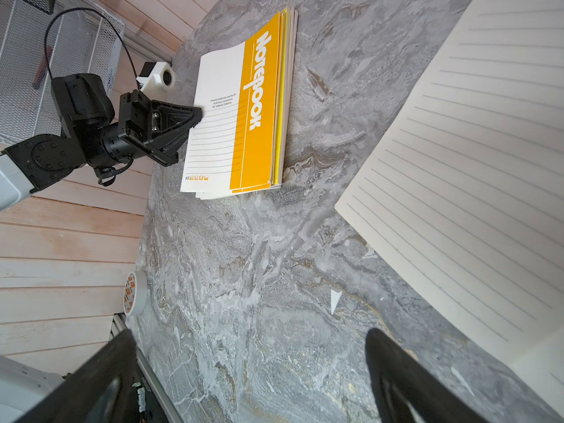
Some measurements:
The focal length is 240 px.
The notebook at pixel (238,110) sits 12.0 inches from the camera.
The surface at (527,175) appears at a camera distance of 6.0 inches.
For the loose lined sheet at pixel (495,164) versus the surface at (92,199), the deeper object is the surface at (92,199).
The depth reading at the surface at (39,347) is 19.7 inches.
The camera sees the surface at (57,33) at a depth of 17.5 inches.
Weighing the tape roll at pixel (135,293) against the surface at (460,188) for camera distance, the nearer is the surface at (460,188).
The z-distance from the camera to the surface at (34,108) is 16.8 inches.
